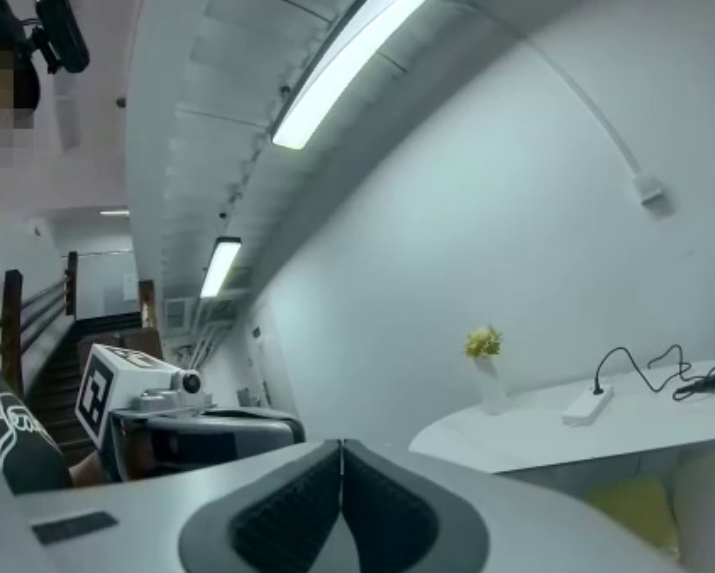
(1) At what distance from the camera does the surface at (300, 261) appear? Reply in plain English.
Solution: Roughly 241 cm from the viewpoint.
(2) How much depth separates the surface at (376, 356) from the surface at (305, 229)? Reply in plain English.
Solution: The surface at (305, 229) sits 58 cm further back.
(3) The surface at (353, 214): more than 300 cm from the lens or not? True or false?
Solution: False
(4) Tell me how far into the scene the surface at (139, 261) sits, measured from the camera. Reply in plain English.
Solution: Somewhere near 191 cm.
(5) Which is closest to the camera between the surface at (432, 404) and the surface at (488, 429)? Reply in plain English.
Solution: Should be the surface at (488, 429).
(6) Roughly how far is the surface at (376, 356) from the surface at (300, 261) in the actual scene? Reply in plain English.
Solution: Close to 120 cm.
